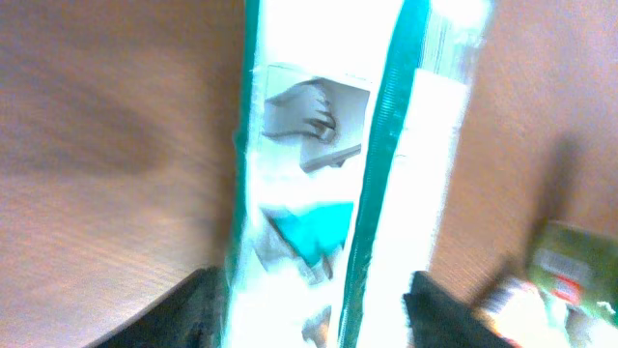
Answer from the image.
Bucketing x into two bins where bin 0 is the left half, which does the green-lidded jar fall in, column 0 or column 1? -> column 1
Which sits closer to the frame's left border: the green-lidded jar or the green packet at <359, 68>? -> the green packet
